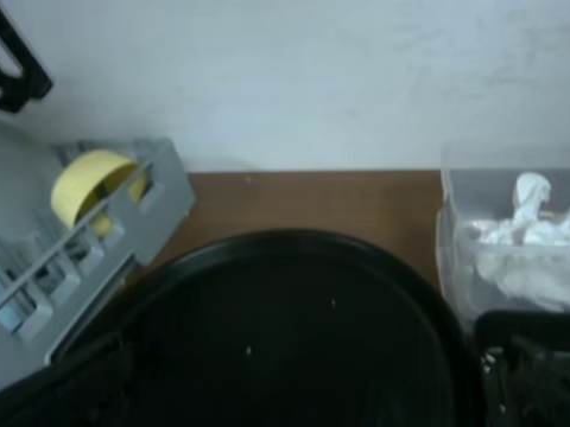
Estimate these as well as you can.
remaining gripper advance to the yellow bowl at pixel (101, 167)	0.346 m
the yellow bowl at pixel (101, 167) lateral position vs fingertips	left by 0.245 m
